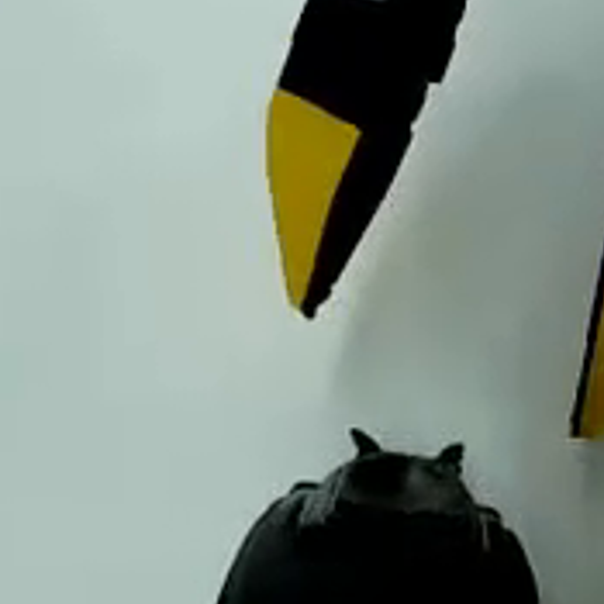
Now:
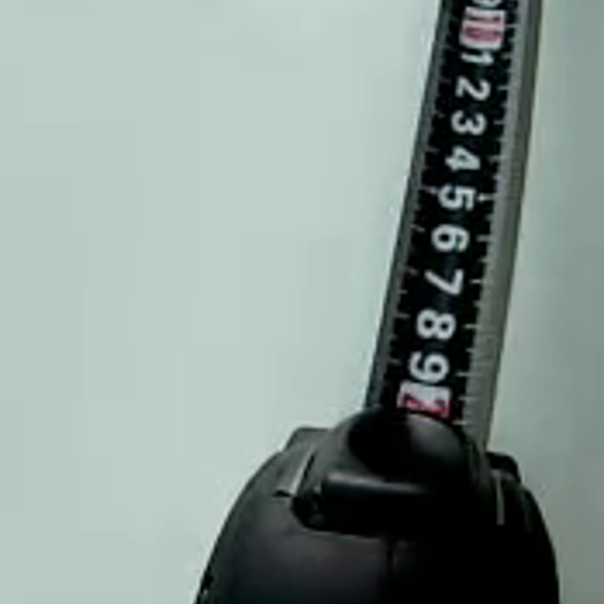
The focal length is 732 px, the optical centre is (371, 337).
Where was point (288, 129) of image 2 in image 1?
hidden
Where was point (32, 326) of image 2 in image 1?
[58, 388]
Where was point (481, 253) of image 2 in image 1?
moved
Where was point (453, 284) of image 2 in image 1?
moved
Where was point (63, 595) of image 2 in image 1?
out of view
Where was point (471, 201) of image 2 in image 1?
moved
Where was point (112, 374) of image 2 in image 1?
[132, 435]
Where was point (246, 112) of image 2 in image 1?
[263, 211]
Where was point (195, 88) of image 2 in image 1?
[216, 187]
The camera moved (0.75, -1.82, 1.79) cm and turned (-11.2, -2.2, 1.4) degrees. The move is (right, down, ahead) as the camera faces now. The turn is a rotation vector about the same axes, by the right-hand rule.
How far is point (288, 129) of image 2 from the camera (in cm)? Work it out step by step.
Match in image 1: hidden, so can't triangulate
Depth by eye ≈ 18.3 cm
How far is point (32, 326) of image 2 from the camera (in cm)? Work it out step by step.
Match in image 1: (58, 388)
Lens distortion: too large to triangulate
Depth by eye ≈ 17.2 cm
